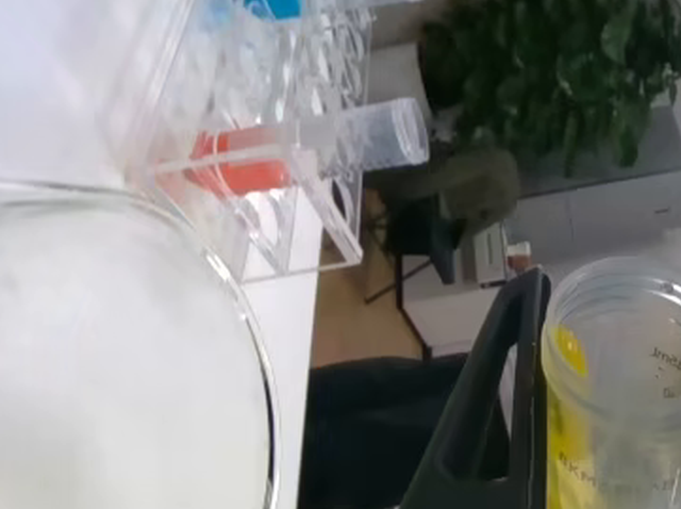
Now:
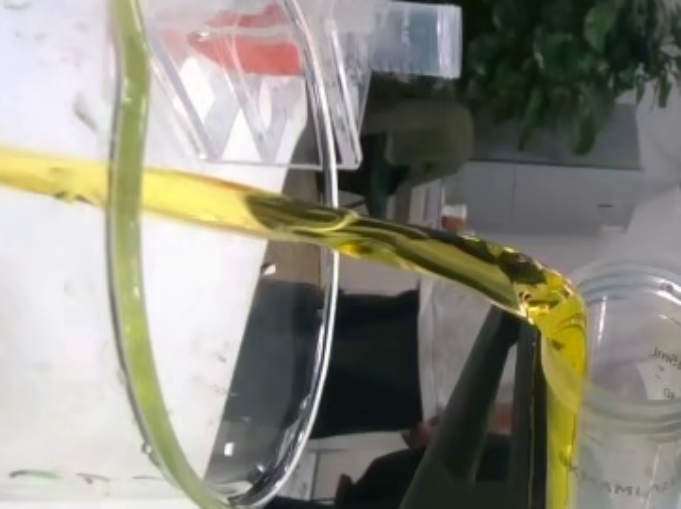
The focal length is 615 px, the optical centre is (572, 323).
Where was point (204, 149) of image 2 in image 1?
[229, 274]
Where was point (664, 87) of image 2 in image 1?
out of view
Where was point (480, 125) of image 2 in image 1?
[523, 162]
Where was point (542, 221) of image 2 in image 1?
[604, 239]
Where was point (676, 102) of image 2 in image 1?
out of view
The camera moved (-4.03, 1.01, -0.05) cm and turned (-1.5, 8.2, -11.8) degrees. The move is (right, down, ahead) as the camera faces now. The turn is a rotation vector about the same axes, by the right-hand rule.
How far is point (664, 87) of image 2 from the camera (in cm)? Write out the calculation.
Match in image 1: out of view, so can't triangulate
Estimated depth ~ 311.7 cm
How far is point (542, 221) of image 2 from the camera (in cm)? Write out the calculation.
Match in image 1: (604, 239)
Lens distortion: small
Without the rotation = (604, 239) rotated by (1.5, -8.2, 11.8) degrees = (535, 222)
Disparity in x = 535 - 542 = -7 px, too small to triangulate
Estimated depth ~ 371.9 cm
